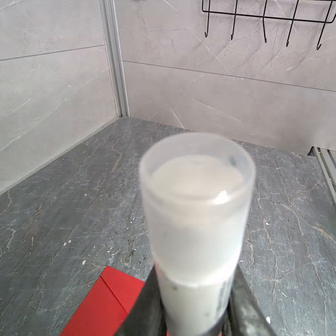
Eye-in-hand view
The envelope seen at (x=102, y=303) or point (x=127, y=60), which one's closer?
envelope seen at (x=102, y=303)
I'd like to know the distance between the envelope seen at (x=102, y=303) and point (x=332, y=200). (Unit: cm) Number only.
50.7
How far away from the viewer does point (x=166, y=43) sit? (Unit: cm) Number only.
60.3
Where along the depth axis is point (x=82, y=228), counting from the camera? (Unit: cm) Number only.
38.4
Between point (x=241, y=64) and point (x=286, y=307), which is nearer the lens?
point (x=286, y=307)
